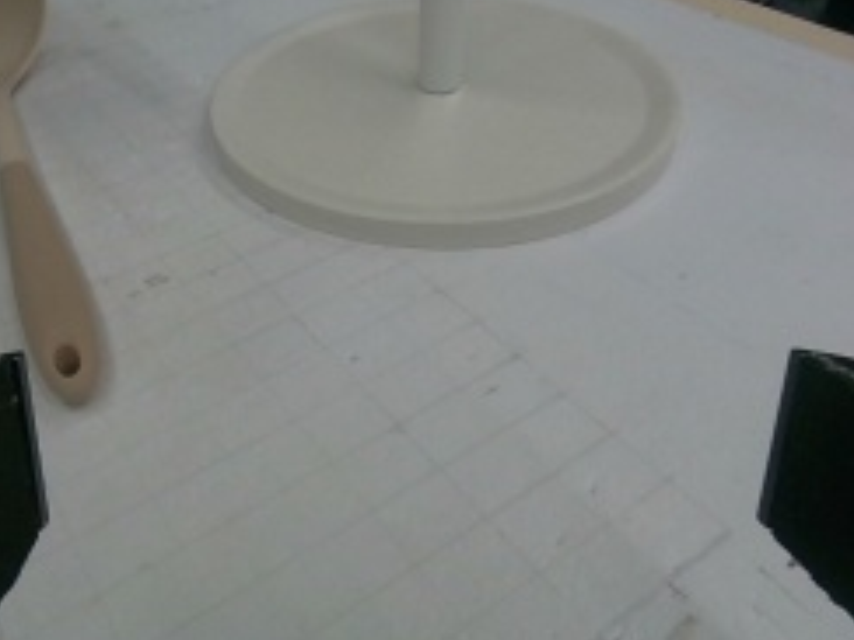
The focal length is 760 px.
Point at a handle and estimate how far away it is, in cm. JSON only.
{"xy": [54, 295], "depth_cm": 25.5}
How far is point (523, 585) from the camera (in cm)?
18.6
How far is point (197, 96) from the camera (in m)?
0.382
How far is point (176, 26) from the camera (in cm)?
44.5
